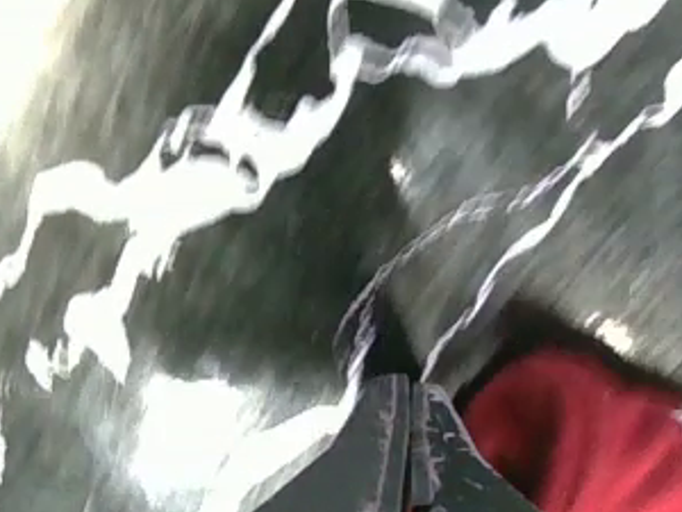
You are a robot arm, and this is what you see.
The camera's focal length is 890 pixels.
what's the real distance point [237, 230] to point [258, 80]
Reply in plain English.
About 2.4 centimetres.
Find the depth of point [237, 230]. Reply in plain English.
Roughly 14.1 centimetres from the viewpoint.
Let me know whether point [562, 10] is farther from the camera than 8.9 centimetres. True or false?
True
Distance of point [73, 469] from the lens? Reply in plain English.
It's about 15.4 centimetres away.
